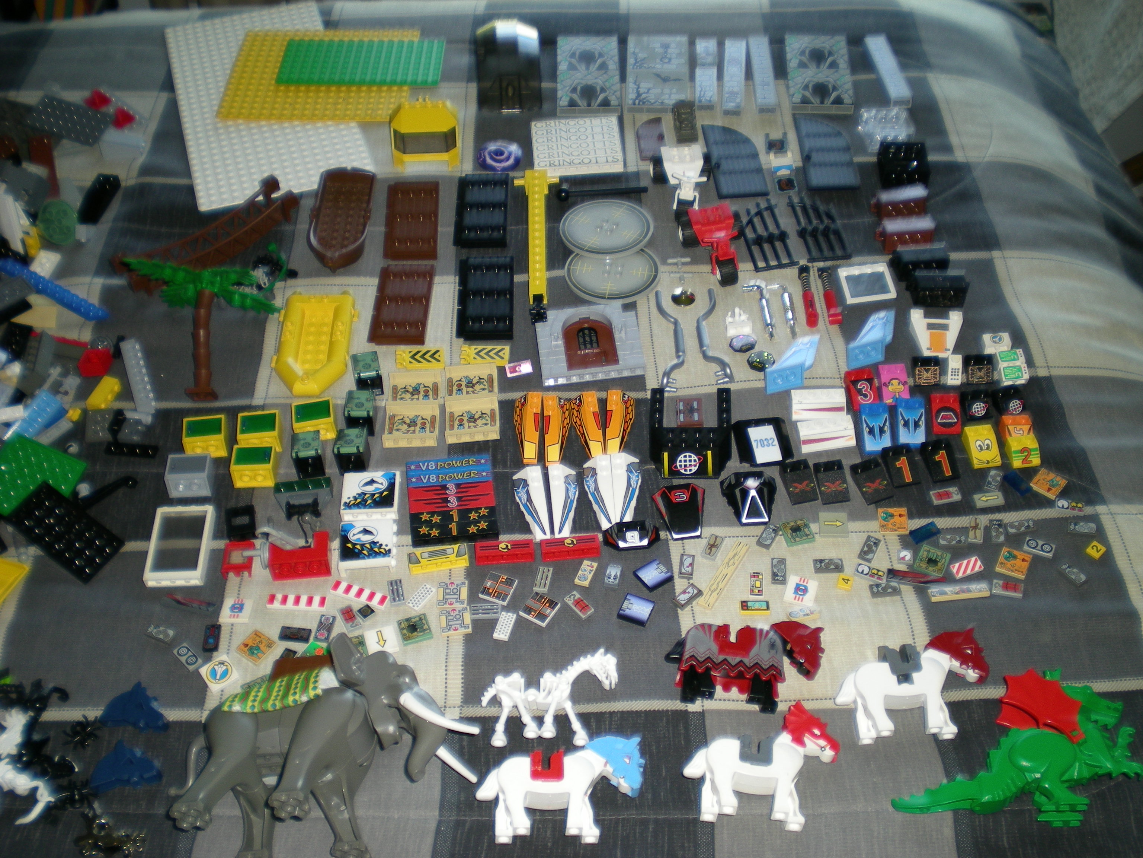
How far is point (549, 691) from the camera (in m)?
0.624
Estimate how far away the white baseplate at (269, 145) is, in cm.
98.8
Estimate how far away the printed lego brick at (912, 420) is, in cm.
75.3
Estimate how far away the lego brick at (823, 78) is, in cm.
99.7
